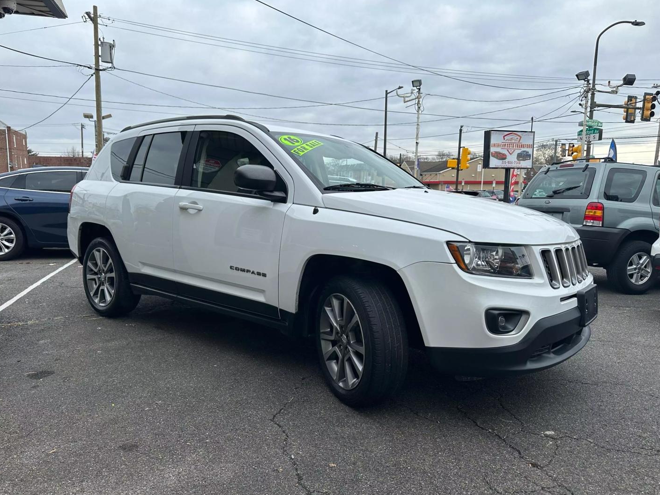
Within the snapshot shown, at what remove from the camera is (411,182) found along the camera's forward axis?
430 centimetres

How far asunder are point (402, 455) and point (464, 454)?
33cm

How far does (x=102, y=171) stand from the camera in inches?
208

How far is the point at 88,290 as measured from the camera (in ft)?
17.7

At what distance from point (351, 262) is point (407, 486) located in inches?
52.2

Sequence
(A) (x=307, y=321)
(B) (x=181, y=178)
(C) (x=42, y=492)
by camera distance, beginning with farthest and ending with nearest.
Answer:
(B) (x=181, y=178)
(A) (x=307, y=321)
(C) (x=42, y=492)

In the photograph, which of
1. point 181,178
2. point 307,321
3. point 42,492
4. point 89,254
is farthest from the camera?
point 89,254

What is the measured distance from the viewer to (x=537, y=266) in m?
2.85

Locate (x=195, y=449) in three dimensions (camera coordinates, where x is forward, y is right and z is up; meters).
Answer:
(2.74, -0.71, -1.07)

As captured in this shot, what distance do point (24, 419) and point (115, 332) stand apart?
70.1 inches

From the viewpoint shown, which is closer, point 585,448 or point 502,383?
point 585,448

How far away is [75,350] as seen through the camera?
14.2ft

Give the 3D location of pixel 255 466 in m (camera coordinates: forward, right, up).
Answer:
(2.58, -0.37, -1.10)

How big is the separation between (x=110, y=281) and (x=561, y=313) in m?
4.14

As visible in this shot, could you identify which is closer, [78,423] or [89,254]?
[78,423]

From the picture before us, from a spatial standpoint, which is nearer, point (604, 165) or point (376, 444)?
point (376, 444)

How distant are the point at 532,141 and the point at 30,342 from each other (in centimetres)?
2058

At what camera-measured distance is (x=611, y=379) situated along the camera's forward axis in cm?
377

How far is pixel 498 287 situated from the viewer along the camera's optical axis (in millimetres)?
2714

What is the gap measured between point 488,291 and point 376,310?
63cm

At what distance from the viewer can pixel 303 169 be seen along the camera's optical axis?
3.57m

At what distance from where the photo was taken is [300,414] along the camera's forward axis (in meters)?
3.15

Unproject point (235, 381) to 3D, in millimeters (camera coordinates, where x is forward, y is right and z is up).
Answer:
(3649, -665, -950)
